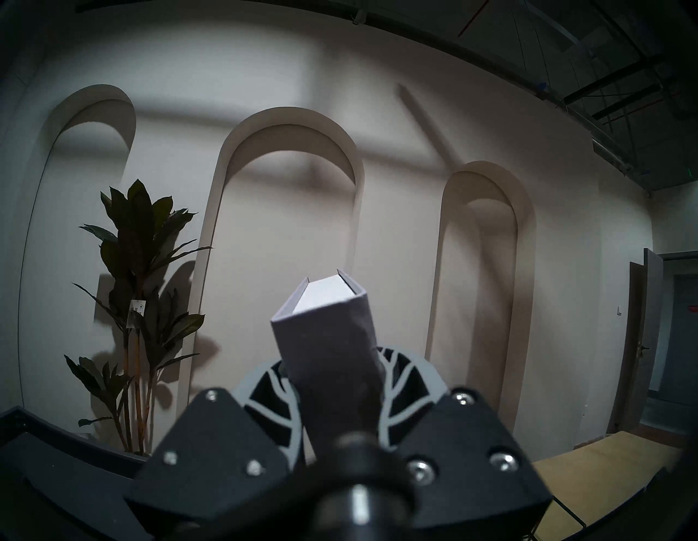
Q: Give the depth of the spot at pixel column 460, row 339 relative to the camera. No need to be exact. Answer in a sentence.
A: That's 1.8 meters.
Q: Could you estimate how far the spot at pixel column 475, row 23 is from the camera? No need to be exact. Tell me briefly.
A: Around 2.8 meters.
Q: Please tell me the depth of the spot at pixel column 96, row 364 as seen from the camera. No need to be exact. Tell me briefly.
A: Close to 1.1 meters.
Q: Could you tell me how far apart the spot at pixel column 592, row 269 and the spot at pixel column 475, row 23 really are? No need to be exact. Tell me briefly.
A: Roughly 3.4 meters in a straight line.
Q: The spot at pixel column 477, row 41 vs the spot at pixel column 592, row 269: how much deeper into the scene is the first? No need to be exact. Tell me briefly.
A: 1.2 meters farther.
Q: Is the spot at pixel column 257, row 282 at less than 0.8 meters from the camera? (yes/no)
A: no
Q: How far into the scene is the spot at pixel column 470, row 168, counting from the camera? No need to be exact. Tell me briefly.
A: Maybe 1.8 meters.
